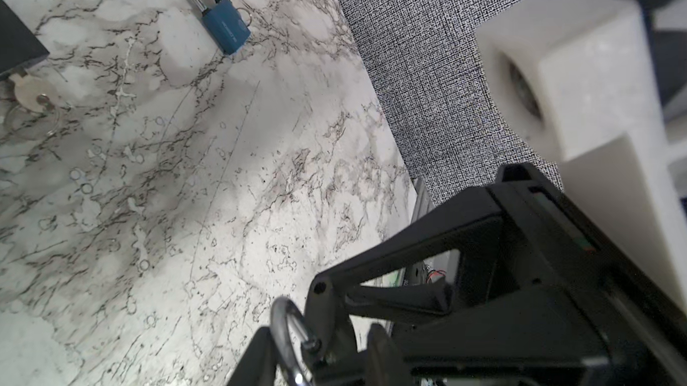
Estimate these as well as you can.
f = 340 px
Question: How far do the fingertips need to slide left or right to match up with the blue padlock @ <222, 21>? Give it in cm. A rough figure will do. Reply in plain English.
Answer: With respect to the gripper tips, the lateral displacement of the blue padlock @ <222, 21> is 8 cm left.

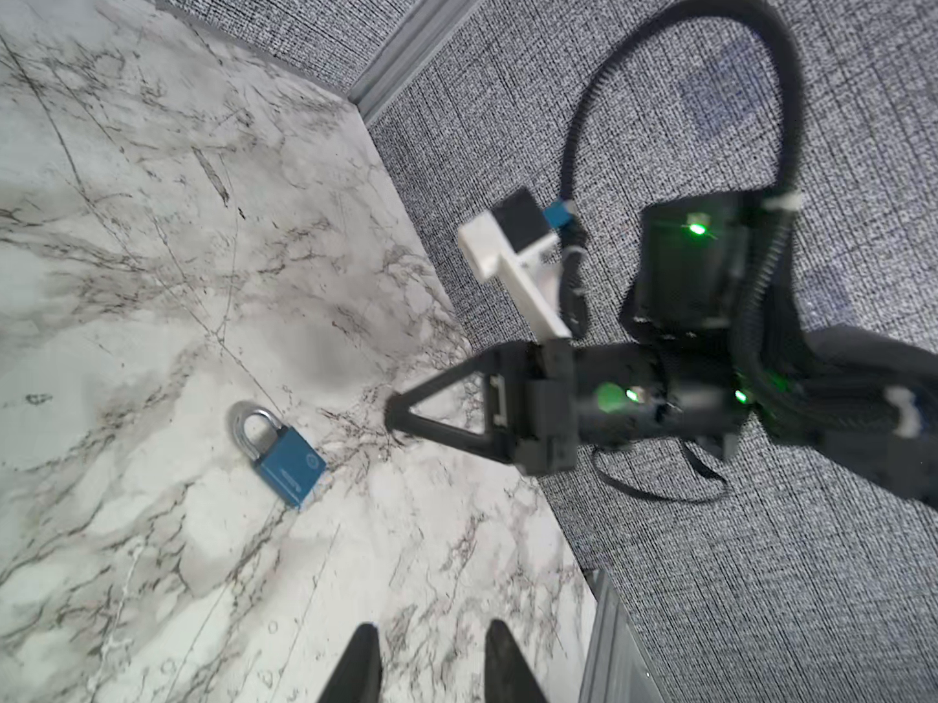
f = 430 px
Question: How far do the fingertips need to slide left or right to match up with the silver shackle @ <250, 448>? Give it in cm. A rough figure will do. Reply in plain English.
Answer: With respect to the gripper tips, the lateral displacement of the silver shackle @ <250, 448> is 11 cm left.

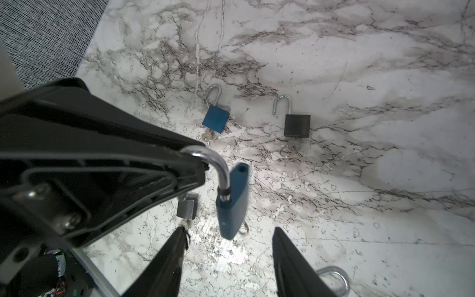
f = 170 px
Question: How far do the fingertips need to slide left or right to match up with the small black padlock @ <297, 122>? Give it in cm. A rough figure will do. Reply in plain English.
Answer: With respect to the gripper tips, the lateral displacement of the small black padlock @ <297, 122> is 9 cm right.

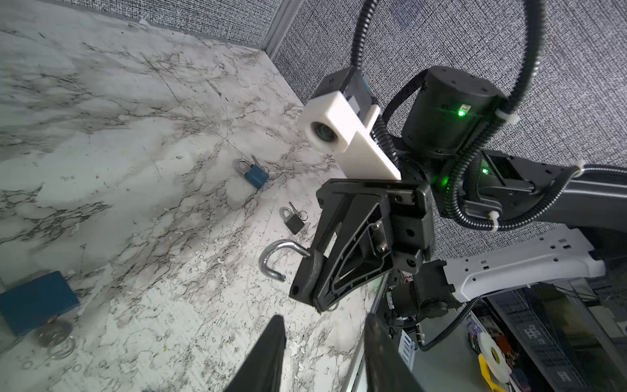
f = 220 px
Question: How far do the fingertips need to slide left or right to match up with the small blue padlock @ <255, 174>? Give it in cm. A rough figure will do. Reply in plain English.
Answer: With respect to the gripper tips, the lateral displacement of the small blue padlock @ <255, 174> is 12 cm left.

